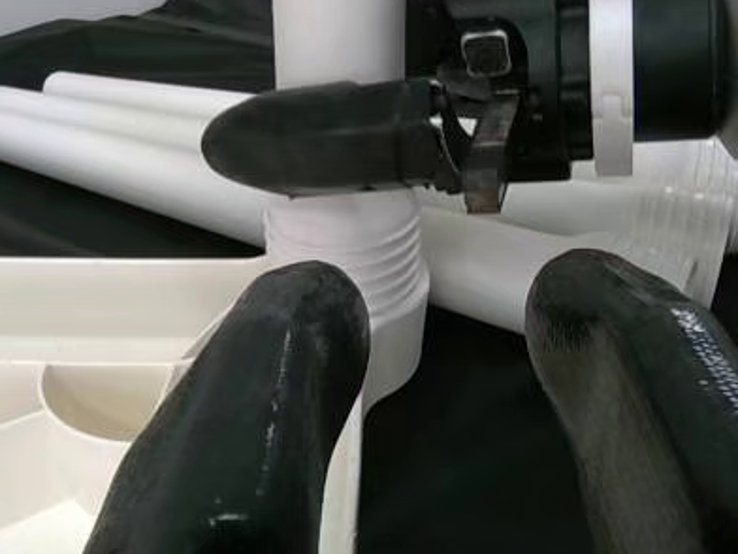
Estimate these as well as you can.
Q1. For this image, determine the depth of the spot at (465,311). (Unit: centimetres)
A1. Depth: 26.3cm.

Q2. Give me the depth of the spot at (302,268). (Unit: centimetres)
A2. Roughly 10.1cm.

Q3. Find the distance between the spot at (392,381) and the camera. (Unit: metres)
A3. It's roughly 0.240m from the lens.

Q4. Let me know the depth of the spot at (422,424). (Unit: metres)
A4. 0.232m.

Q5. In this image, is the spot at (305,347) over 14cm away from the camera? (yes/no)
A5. no

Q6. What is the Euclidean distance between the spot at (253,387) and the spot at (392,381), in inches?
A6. Somewhere around 6.8in.

